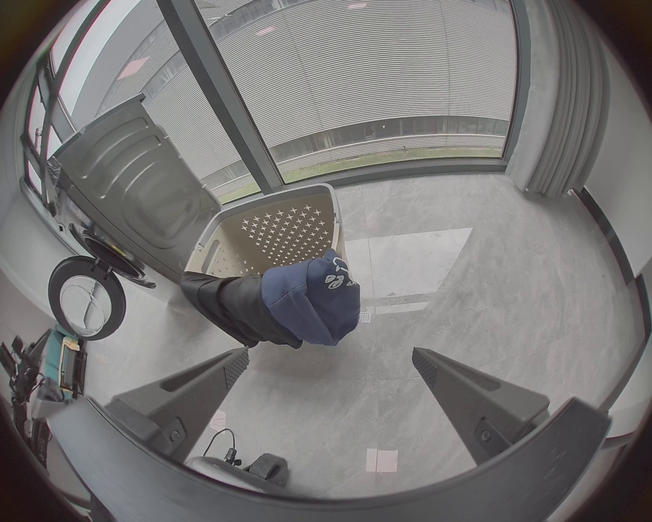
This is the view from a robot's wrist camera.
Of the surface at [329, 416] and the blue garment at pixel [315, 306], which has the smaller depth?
The blue garment at pixel [315, 306]
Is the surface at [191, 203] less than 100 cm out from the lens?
Yep
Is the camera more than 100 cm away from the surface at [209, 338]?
Nope
